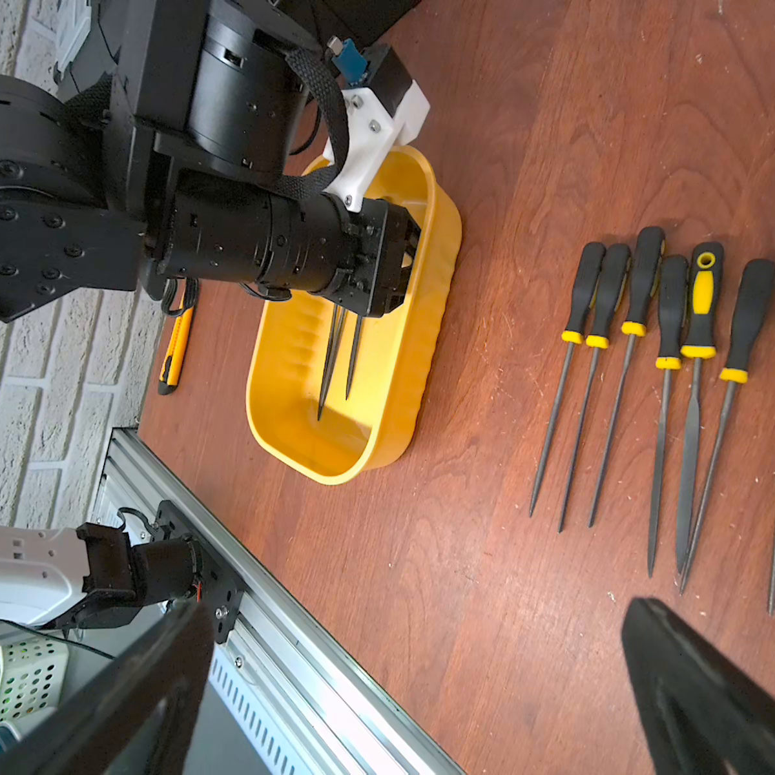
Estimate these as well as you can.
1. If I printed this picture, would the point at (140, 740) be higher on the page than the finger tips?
no
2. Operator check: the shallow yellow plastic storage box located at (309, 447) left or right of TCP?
left
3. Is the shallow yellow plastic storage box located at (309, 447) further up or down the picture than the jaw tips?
up
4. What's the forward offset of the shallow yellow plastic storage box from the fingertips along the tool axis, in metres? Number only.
0.25
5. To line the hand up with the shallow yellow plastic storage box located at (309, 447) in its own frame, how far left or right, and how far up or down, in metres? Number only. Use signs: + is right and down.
(-0.10, 0.13)
